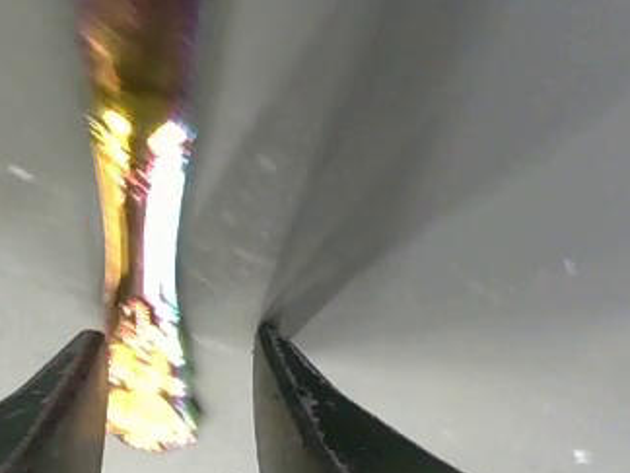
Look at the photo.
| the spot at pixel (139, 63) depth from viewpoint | 10 cm. |
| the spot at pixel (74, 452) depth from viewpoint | 10 cm. |
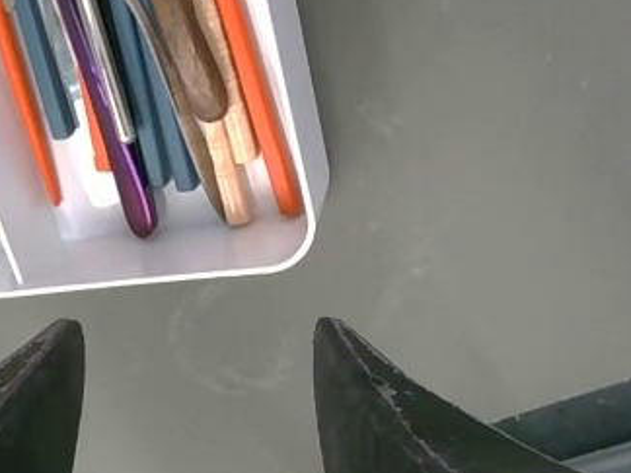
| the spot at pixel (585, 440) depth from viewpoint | 28 cm. |
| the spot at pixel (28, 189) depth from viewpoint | 25 cm. |
